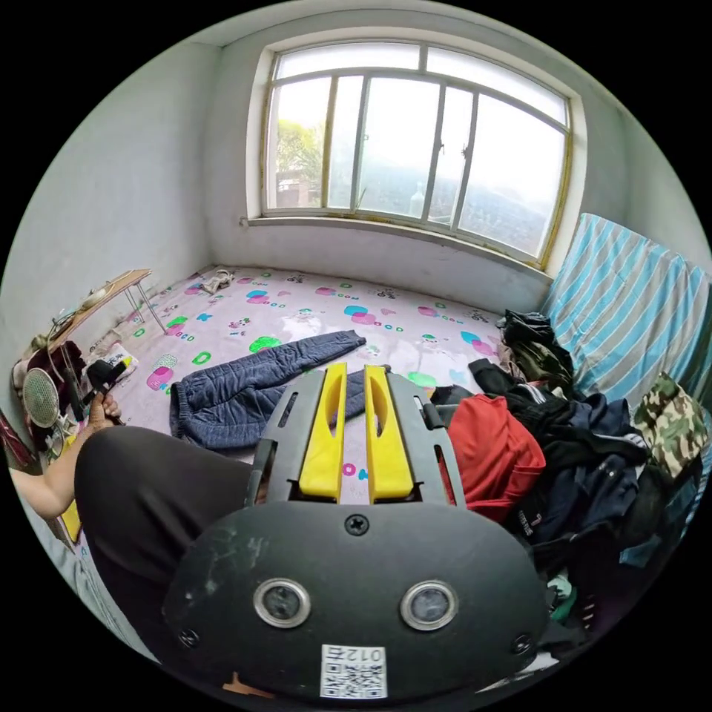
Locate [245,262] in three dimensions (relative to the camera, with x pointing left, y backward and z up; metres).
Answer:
(1.044, -1.667, 0.949)

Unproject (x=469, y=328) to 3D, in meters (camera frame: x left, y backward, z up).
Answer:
(-0.769, -1.281, 0.237)

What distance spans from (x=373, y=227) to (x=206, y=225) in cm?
155.3

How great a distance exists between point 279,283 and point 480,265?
1.553m

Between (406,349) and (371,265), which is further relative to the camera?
(371,265)

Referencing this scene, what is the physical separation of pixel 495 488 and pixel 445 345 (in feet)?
2.760

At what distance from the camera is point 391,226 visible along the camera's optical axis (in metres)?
1.291

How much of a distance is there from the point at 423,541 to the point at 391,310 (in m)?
1.349

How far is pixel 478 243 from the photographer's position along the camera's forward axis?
53.18 inches

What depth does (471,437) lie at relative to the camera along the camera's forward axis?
50.2 cm

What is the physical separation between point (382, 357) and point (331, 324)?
0.353 meters

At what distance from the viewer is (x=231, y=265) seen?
1.713 metres

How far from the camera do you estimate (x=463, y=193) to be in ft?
3.799

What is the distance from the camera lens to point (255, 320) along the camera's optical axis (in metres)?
1.089

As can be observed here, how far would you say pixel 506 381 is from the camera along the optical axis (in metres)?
0.874

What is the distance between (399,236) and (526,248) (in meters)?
1.172

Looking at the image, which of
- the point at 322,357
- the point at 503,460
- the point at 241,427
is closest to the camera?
the point at 503,460

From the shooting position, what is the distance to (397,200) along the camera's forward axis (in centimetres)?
133.7

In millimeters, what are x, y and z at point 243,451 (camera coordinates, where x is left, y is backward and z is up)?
(357, -567, -279)

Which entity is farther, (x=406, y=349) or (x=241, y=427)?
(x=406, y=349)

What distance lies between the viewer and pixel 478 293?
1.465 meters

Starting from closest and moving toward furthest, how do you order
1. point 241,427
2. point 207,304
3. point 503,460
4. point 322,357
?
1. point 503,460
2. point 241,427
3. point 322,357
4. point 207,304
